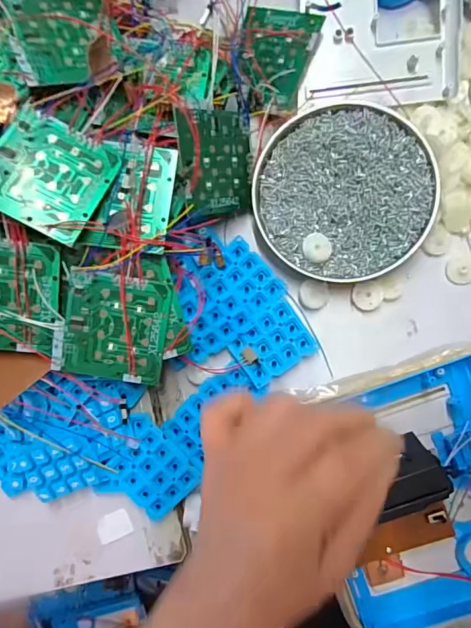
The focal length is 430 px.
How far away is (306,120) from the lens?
13.82 inches

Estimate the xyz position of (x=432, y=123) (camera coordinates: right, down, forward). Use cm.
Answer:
(15.2, -14.4, 34.4)

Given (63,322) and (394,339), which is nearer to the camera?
(63,322)

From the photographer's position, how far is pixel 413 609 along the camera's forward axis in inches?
10.79

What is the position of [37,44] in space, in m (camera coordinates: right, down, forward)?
(-0.130, -0.174, 0.313)

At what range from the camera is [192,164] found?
1.020 feet

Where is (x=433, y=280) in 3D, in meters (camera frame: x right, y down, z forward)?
(0.157, -0.025, 0.338)

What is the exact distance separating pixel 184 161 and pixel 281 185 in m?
0.086

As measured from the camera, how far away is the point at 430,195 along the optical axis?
1.078ft

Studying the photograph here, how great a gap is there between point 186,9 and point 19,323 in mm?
307

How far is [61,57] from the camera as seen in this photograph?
0.315 meters

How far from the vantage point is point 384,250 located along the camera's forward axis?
33.5 cm

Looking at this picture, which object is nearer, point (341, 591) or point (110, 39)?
point (341, 591)

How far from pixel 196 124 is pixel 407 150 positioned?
15.9cm

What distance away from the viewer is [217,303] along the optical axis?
330 mm

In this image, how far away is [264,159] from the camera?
352 mm

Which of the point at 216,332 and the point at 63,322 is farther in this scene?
the point at 216,332

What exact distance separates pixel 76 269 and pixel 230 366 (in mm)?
132

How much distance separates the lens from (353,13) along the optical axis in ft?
1.166

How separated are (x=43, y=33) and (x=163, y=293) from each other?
18.9cm

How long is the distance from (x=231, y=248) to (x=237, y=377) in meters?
0.104
